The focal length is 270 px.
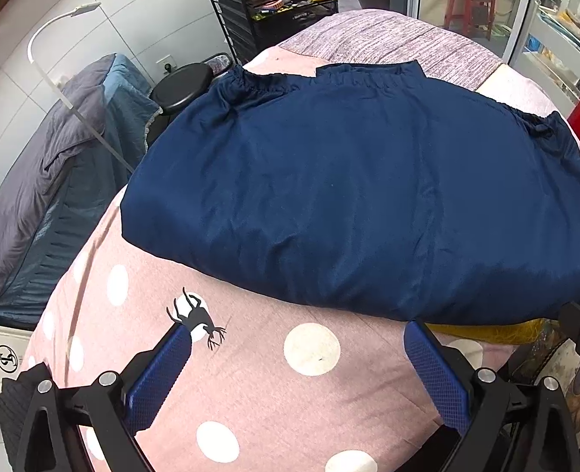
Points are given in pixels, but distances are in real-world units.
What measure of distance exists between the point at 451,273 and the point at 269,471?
0.350 metres

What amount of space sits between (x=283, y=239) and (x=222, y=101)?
0.229m

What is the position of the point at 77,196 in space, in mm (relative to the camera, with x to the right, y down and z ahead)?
(-816, -159, 768)

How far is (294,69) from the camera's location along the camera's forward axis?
1.455ft

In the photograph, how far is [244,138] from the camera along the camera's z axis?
28.5 cm

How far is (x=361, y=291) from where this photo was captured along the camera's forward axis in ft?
0.652

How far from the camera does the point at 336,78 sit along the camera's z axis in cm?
26.8

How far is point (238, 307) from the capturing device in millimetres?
360

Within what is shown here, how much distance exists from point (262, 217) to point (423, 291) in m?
0.143

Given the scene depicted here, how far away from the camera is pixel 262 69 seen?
18.82 inches

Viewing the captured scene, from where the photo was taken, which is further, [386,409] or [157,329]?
[157,329]

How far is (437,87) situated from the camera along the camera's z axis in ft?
0.760

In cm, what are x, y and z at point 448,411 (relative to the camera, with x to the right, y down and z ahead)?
(5.1, 5.7, 6.1)

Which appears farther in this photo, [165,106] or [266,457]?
[165,106]

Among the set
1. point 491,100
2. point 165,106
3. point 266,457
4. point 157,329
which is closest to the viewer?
point 491,100

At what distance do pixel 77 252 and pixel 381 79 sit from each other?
138.2cm

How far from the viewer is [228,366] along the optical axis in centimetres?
33.2
